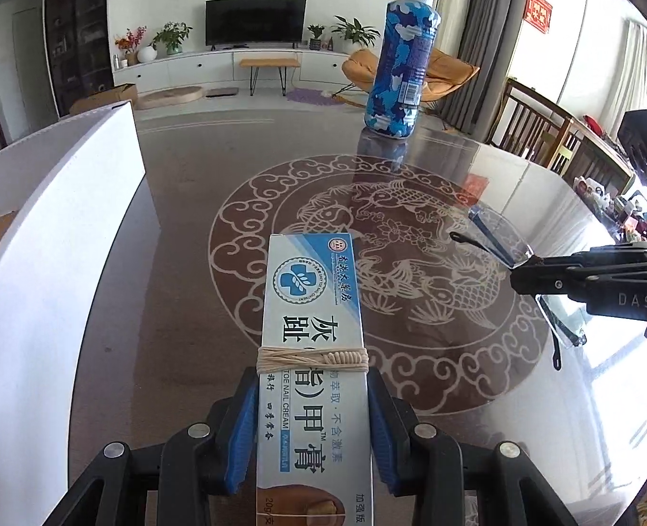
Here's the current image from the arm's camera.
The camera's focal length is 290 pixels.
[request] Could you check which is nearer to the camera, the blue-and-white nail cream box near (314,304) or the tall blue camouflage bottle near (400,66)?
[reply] the blue-and-white nail cream box
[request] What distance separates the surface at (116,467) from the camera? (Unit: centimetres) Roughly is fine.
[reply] about 5 cm
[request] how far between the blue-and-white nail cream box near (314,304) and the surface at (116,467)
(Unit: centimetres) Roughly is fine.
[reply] about 10 cm
